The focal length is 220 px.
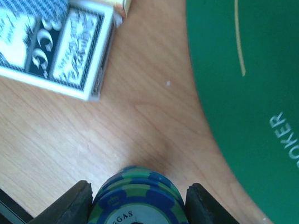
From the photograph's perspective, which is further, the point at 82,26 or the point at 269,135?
the point at 269,135

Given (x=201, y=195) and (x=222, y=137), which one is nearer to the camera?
(x=201, y=195)

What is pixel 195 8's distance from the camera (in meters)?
0.162

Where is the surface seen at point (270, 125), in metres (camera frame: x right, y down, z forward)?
(0.091, 0.010, 0.168)

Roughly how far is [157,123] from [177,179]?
48mm

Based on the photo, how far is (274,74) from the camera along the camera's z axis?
6.53 inches

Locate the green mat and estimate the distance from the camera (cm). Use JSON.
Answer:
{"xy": [261, 68], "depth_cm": 16.6}

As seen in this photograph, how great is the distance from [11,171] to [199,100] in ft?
0.524

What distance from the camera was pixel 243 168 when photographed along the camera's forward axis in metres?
0.170

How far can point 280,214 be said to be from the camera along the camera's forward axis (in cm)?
17.3

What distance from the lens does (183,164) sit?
0.171 m

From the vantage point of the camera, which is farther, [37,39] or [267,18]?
[267,18]

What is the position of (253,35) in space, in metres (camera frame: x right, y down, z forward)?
(0.076, -0.056, 0.164)

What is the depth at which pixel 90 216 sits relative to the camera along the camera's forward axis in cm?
7.7

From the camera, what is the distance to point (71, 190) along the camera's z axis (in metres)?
0.079

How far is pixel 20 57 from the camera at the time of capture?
144 mm

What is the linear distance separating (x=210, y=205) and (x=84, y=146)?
120 millimetres

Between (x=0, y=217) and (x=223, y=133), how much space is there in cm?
19.9
